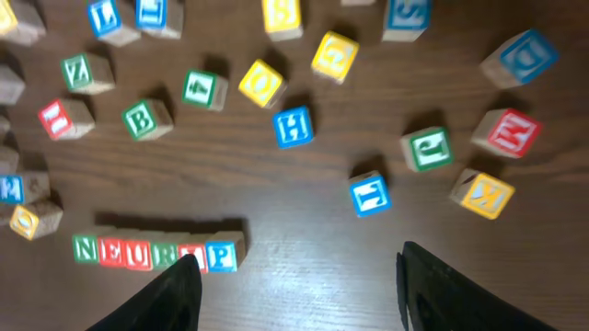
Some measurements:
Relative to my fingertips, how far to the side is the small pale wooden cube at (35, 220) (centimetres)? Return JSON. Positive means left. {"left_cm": 27.8}
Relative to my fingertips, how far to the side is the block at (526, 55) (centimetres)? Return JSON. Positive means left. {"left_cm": -17.9}
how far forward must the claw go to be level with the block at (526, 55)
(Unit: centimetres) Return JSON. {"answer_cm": 17.0}
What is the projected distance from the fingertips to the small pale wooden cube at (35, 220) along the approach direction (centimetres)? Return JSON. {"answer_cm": 19.2}
